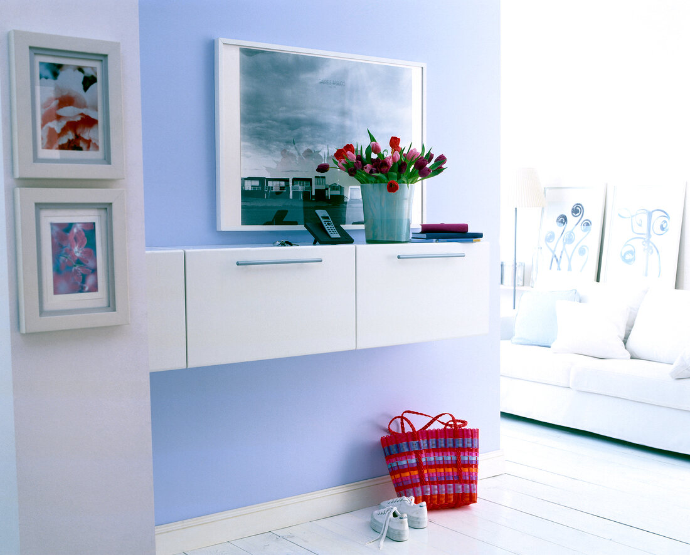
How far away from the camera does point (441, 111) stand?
2973 millimetres

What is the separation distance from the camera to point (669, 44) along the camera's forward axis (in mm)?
4230

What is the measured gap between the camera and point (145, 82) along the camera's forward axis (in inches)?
90.4

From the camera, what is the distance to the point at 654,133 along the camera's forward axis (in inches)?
170

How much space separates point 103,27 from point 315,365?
1.45 meters

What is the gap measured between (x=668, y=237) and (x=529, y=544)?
8.08ft

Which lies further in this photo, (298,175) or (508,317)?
(508,317)

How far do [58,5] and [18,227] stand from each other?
50cm

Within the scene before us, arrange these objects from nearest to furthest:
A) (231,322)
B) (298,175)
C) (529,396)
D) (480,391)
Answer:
1. (231,322)
2. (298,175)
3. (480,391)
4. (529,396)

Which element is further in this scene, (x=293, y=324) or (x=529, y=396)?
(x=529, y=396)

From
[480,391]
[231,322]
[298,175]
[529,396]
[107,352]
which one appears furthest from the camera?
[529,396]

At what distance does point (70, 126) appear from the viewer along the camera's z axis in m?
1.61

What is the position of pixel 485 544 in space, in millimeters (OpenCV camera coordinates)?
(477, 909, 2461)

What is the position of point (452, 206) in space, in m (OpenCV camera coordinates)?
(0.45, -0.30, 3.03)

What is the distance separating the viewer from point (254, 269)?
2.19m

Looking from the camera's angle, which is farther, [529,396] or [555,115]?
[555,115]

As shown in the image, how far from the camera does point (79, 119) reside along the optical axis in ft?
5.31

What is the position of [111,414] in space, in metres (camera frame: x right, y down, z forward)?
(-0.55, 0.32, 1.69)

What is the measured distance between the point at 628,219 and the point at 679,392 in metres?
1.43

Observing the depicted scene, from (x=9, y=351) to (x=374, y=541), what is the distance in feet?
4.75

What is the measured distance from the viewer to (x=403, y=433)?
2781 millimetres

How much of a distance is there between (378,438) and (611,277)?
7.56 feet

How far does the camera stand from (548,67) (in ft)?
16.2
